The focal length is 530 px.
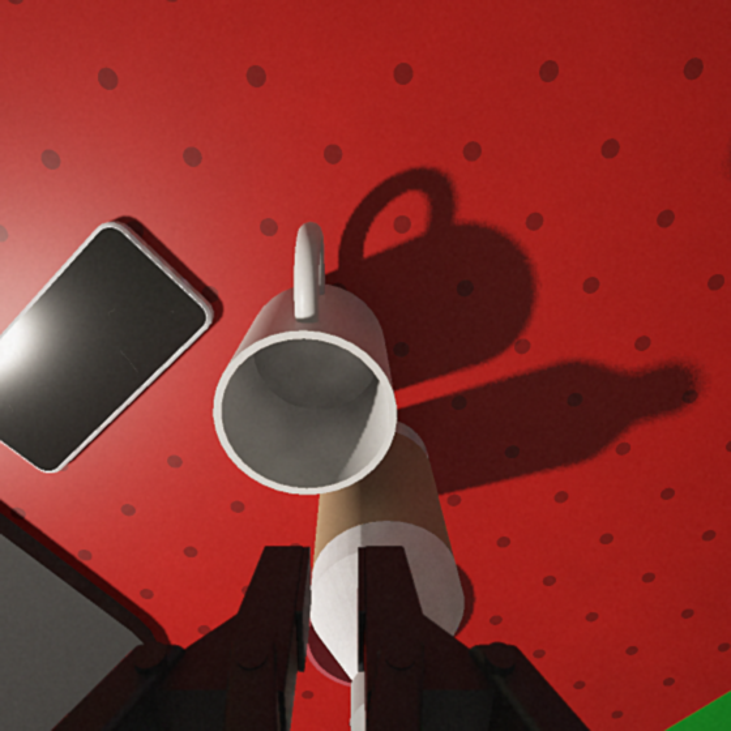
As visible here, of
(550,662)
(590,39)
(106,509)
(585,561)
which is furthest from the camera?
(550,662)

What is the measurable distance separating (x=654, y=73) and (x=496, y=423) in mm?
191

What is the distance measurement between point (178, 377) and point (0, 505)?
14.6cm

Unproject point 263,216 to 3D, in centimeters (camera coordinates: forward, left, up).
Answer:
(26.6, 5.1, 7.5)

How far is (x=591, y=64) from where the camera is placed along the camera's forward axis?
0.245m

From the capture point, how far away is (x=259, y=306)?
0.283m

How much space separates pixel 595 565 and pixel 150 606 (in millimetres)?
301

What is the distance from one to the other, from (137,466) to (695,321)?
33.1 centimetres

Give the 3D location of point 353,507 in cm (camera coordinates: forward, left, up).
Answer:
(23.6, 0.6, -6.3)

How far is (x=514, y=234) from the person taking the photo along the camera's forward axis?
27.3 centimetres

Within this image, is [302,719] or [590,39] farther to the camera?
[302,719]

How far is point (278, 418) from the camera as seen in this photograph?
27.9 centimetres

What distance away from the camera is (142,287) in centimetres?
27.0

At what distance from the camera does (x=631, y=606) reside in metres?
0.369

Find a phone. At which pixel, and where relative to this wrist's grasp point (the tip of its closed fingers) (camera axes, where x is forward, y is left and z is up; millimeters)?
(92, 345), offset (173, 138, 53)

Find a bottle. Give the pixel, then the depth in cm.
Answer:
(381, 520), 22.3 cm

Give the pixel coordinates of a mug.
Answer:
(307, 385)

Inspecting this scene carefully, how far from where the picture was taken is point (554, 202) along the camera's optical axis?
26.8 centimetres

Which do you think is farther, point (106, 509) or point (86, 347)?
point (106, 509)

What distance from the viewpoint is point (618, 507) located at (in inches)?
13.29
